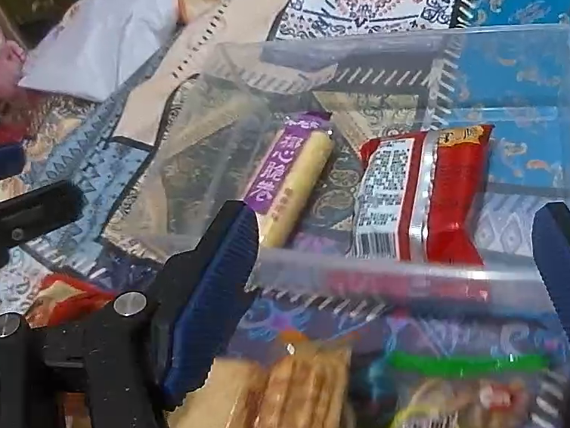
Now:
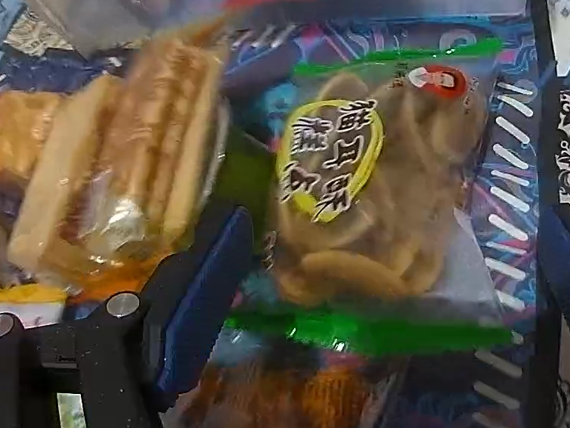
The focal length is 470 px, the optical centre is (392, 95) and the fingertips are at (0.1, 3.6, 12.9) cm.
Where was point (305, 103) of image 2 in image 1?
[406, 405]
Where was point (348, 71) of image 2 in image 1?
[433, 374]
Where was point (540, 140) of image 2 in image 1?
[565, 415]
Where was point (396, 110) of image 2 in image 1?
[469, 416]
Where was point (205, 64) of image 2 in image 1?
[335, 376]
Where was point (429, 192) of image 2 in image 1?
out of view
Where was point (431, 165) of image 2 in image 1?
out of view
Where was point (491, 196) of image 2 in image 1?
out of view
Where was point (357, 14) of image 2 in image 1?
[437, 304]
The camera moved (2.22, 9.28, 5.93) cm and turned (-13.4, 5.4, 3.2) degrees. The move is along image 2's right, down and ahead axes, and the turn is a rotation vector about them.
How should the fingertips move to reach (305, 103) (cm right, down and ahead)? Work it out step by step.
Same point in image 1: (406, 405)
Lens distortion: too large to triangulate
Estimated depth ≈ 14.5 cm
Right of the camera = (x − centre x) × depth ÷ focal length = (305 − 392) × 14.5 ÷ 470 = -2.7 cm
Down from the camera = (y − centre y) × depth ÷ focal length = (103 − 95) × 14.5 ÷ 470 = 0.2 cm
Offset = (right, down, depth) − fingertips = (-2.7, 0.2, 14.5) − (0.1, 3.6, 12.9) = (-2.8, -3.4, 1.6) cm
Would the fingertips close on that exact spot? no
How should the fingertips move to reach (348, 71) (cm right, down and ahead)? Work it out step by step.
Same point in image 1: (433, 374)
Lens distortion: too large to triangulate
Estimated depth ≈ 15.3 cm
Right of the camera = (x − centre x) × depth ÷ focal length = (348 − 392) × 15.3 ÷ 470 = -1.4 cm
Down from the camera = (y − centre y) × depth ÷ focal length = (71 − 95) × 15.3 ÷ 470 = -0.8 cm
Offset = (right, down, depth) − fingertips = (-1.4, -0.8, 15.3) − (0.1, 3.6, 12.9) = (-1.5, -4.4, 2.4) cm
Would the fingertips close on that exact spot? no
